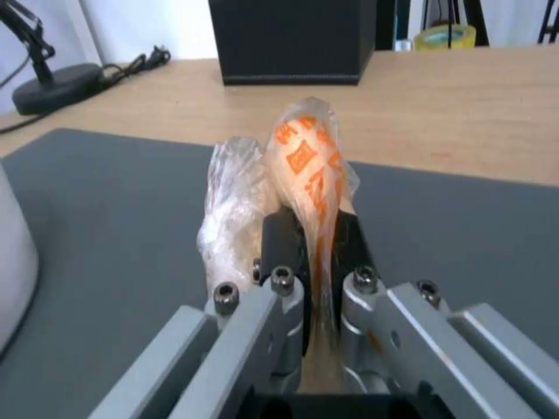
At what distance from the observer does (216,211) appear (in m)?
0.129

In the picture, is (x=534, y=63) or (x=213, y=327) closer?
(x=213, y=327)

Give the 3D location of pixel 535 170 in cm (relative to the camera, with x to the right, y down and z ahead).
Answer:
(17.5, -1.9, 19.3)

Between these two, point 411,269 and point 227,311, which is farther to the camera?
point 411,269

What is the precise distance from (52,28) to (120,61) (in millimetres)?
155

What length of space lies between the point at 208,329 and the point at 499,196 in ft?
0.633

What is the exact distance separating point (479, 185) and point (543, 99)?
0.456 ft

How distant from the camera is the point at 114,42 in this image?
0.655 meters

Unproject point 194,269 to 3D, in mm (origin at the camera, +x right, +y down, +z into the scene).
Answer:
(-55, 29, 179)

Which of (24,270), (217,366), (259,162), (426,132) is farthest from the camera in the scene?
(426,132)

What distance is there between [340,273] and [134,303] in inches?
5.18

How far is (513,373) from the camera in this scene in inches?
2.41

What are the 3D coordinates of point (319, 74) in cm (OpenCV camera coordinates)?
(5.1, -12.8, 36.3)

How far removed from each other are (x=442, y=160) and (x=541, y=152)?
67 mm

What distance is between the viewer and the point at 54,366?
0.485 feet

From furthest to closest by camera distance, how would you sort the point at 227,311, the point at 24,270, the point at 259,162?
the point at 24,270 > the point at 259,162 > the point at 227,311

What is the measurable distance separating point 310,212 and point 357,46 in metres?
0.276

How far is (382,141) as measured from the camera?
24.9 cm

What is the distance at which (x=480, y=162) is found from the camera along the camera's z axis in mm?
208

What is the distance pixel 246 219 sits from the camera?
125 millimetres

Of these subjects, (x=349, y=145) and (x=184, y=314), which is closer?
(x=184, y=314)

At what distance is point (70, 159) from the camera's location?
1.053 ft

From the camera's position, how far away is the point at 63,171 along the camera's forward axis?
0.305 m
